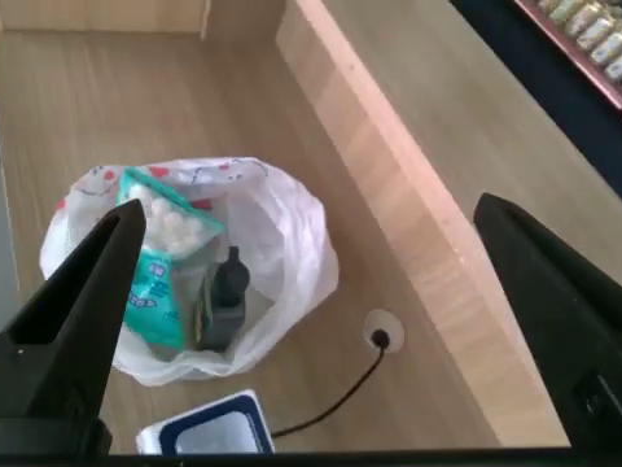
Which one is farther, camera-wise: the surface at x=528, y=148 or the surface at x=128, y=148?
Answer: The surface at x=128, y=148 is deeper.
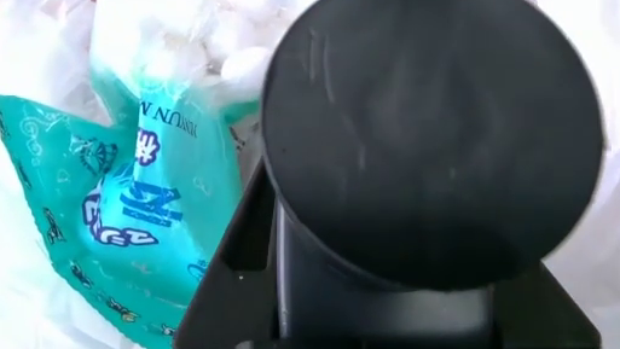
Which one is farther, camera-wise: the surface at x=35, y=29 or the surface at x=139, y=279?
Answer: The surface at x=35, y=29 is deeper.
